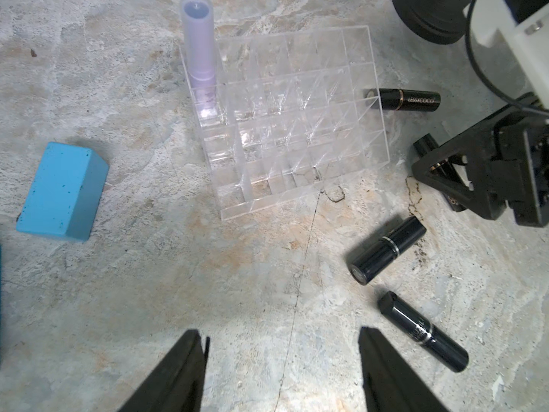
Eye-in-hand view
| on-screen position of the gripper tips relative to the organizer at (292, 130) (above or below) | below |
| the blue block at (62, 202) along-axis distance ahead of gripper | 8.1 cm |
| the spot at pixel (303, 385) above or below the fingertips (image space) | below |
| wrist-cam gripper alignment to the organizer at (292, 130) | 1.0 cm to the right, 3.0 cm up |
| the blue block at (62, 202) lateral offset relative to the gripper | 13.9 cm to the left |
